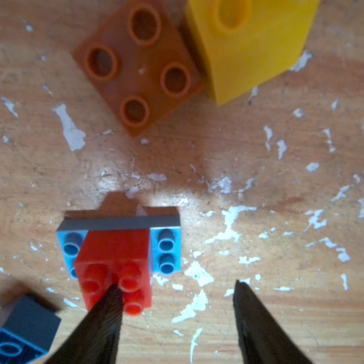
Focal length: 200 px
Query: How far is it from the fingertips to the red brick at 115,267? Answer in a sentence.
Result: That's about 3 cm.
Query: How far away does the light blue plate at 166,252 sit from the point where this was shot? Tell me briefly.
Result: Maybe 11 cm.
